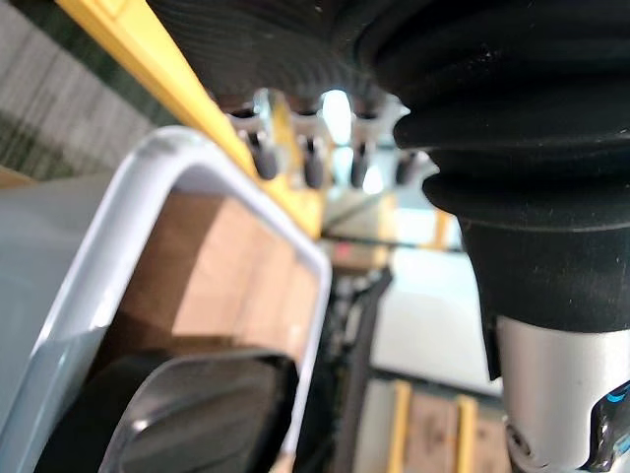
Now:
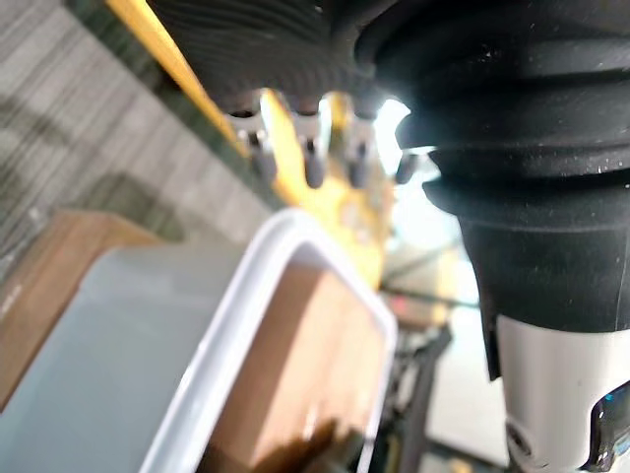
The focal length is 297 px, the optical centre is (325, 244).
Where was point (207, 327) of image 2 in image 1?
[66, 263]
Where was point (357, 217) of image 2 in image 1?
[291, 160]
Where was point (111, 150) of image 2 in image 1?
out of view
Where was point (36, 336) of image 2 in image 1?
out of view
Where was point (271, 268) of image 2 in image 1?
[148, 189]
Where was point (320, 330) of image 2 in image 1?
[230, 263]
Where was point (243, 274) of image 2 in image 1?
[110, 197]
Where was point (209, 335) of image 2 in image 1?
[69, 272]
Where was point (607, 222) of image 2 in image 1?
on the gripper
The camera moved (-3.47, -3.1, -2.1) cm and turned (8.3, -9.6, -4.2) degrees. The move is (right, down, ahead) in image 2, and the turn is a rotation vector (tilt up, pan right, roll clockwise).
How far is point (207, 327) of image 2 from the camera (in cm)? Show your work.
In image 1: (66, 263)
Lens distortion: small
Without the rotation = (66, 263) rotated by (-8.3, 9.6, 4.2) degrees = (138, 287)
Parallax in x = 138 − 207 = -69 px
Pixels from centre = 138 − 325 = -187 px
Depth = (focal length × move right − pixels from centre × move ahead) / parallax = (297 × (-3.47) − (-187) × (-2.1)) / (-69) = (-1030.59 − 392.7) / (-69) = -1423.29 / (-69) = 20.6 cm
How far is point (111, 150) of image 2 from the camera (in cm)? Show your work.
In image 1: out of view, so can't triangulate
Depth by eye ≈ 51.4 cm
